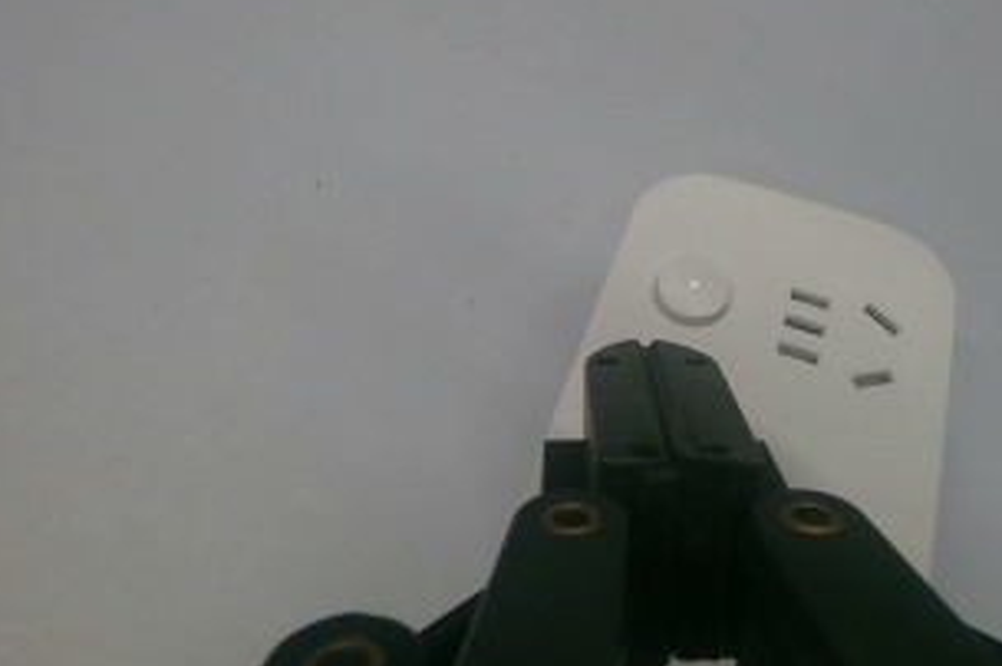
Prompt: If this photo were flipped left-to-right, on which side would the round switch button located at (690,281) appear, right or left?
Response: Left

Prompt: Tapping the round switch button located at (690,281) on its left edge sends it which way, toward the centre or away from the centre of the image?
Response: Away from the centre

